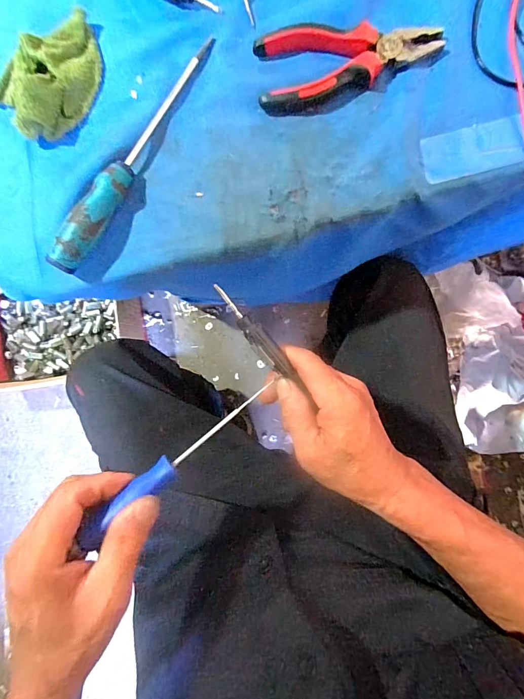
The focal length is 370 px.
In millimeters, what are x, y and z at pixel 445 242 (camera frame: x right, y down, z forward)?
(255, -148, 514)

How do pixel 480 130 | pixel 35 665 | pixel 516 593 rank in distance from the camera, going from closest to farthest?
pixel 35 665
pixel 516 593
pixel 480 130

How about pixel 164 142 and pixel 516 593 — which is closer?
pixel 516 593

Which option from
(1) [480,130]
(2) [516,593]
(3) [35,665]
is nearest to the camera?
(3) [35,665]

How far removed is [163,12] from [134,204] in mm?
182

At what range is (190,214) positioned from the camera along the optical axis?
13.16 inches

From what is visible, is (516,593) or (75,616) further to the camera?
(516,593)

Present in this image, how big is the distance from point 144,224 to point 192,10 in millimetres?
203

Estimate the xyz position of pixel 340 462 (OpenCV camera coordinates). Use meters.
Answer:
(0.058, 0.084, 0.276)

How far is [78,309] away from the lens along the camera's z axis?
940mm

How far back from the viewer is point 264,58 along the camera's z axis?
335mm

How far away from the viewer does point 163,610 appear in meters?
0.39

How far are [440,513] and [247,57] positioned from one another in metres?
0.42

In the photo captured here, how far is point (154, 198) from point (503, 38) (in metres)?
0.33

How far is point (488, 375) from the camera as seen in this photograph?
2.636ft

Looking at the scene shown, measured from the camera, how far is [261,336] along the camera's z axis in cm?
28.5

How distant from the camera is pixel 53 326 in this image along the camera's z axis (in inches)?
36.44

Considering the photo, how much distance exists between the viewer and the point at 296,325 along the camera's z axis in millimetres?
958

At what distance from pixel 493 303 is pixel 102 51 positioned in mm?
827

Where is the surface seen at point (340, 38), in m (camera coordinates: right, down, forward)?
(0.067, -0.267, 0.318)

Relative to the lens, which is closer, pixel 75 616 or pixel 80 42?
pixel 75 616

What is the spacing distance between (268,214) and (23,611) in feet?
1.07

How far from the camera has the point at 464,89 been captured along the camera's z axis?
0.32 metres
